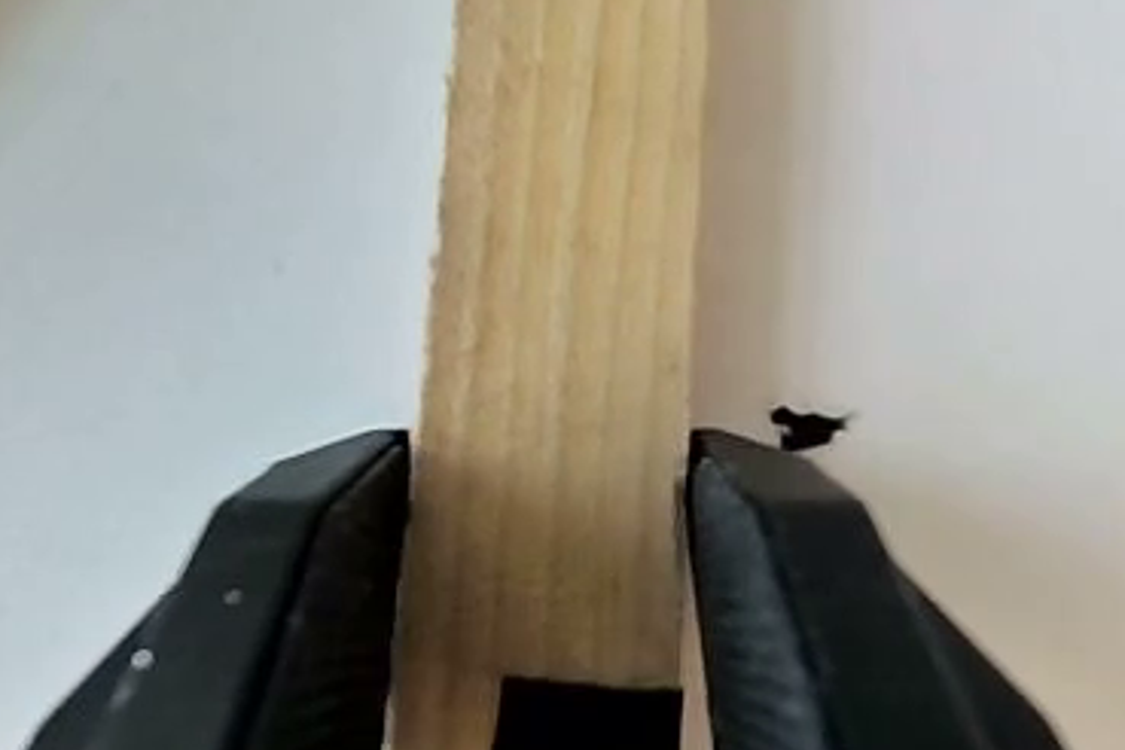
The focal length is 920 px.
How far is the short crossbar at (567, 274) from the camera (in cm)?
9.6
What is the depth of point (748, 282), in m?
0.11
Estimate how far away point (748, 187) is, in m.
0.12
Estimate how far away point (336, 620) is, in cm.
7.2
